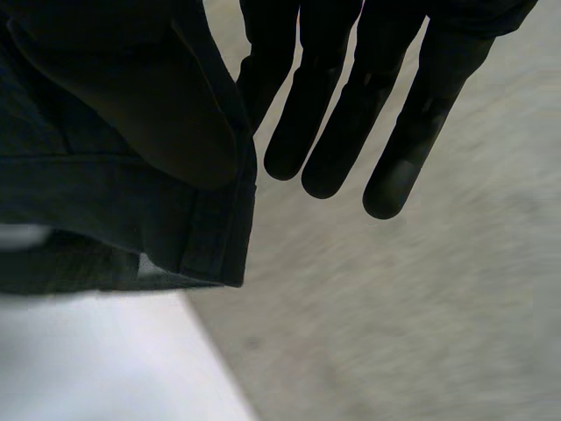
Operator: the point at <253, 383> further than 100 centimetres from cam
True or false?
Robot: False
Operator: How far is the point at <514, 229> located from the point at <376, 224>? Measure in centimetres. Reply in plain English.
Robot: As the crow flies, the point at <514, 229> to the point at <376, 224> is 20.4 centimetres.
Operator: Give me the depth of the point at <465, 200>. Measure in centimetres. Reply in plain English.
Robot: Along the camera's viewing axis, the point at <465, 200> is 55.2 centimetres out.
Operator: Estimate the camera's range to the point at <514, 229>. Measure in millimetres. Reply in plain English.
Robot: The point at <514, 229> lies at roughly 524 millimetres from the camera.
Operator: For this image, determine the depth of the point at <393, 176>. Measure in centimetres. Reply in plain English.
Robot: Measured from the camera, the point at <393, 176> is 12.0 centimetres away.
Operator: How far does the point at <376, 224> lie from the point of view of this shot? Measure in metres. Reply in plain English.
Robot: In this image, the depth of the point at <376, 224> is roughly 0.589 metres.
